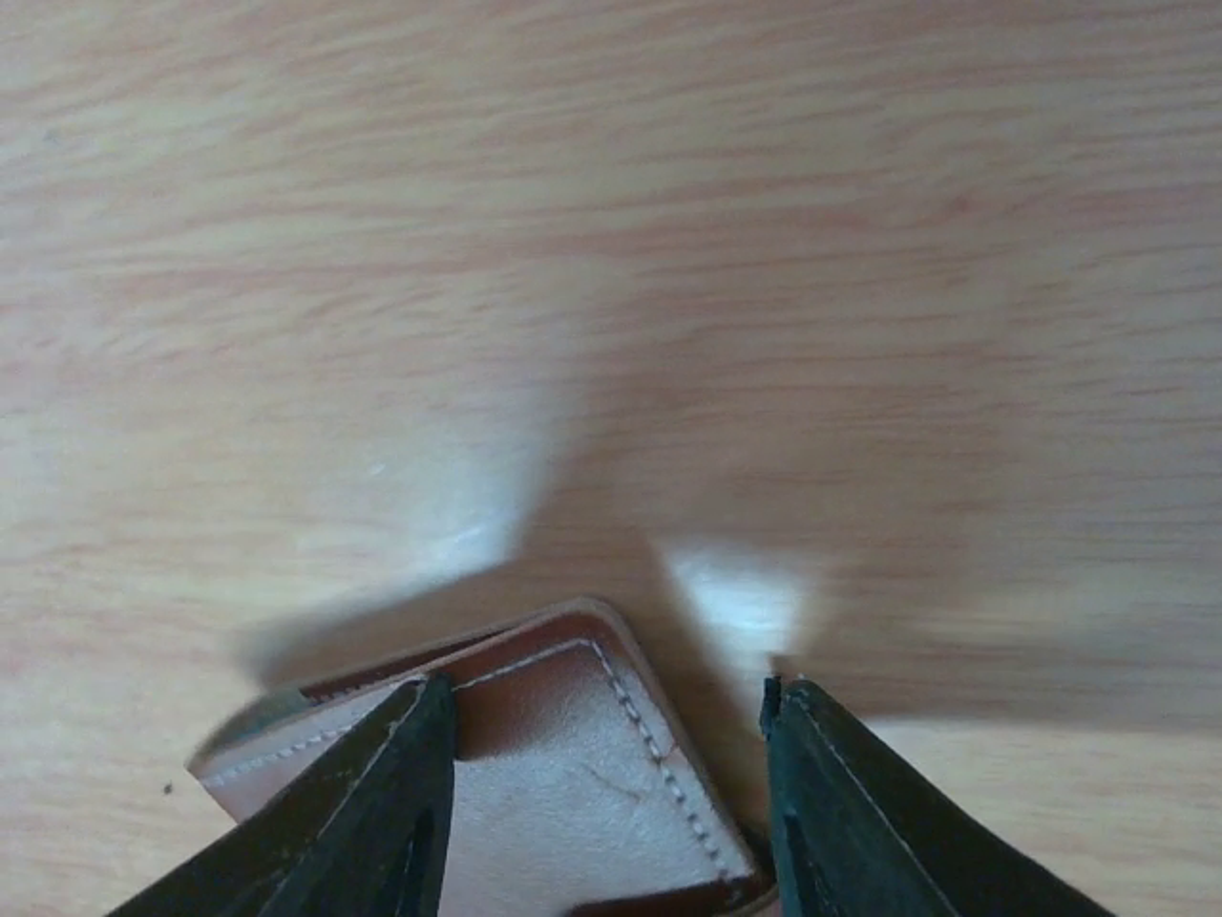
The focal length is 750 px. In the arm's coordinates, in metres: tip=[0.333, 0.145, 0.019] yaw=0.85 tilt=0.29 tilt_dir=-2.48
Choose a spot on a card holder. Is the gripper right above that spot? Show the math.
Card holder: pixel (573, 765)
Where the gripper would land: (610, 719)
Error right in the image ≈ -0.004 m
Error up in the image ≈ -0.008 m
Image right, in the arm's axes = (cos(yaw), sin(yaw)) = (cos(0.85), sin(0.85)) = (0.660, 0.751)
Image up, in the arm's axes = (-sin(yaw), cos(yaw)) = (-0.751, 0.660)
Move = error right × image right + error up × image up = -0.004 × (0.660, 0.751) + (-0.008) × (-0.751, 0.660) = (0.003, -0.008) m
Goal = tip + move = (0.333, 0.145) + (0.003, -0.008) = (0.336, 0.137) m
Length of the move = √(0.003² + (-0.008)²) = 0.009 m
Lined up (within 0.02 m)? 0.009 < 0.02, so yes
